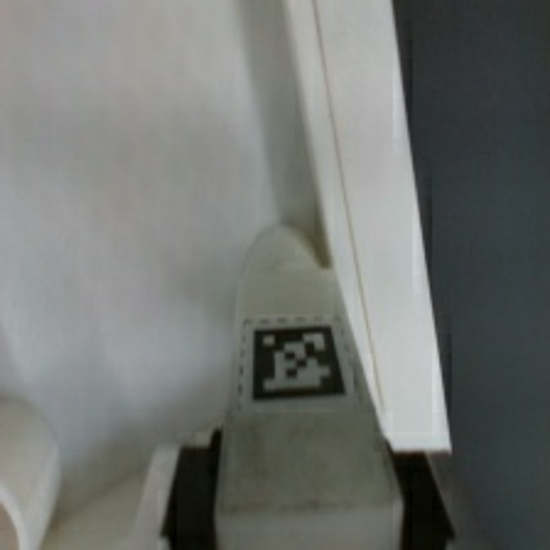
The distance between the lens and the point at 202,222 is 147 mm.
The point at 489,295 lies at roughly 162 mm from the camera.
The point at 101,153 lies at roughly 141 mm from the camera.
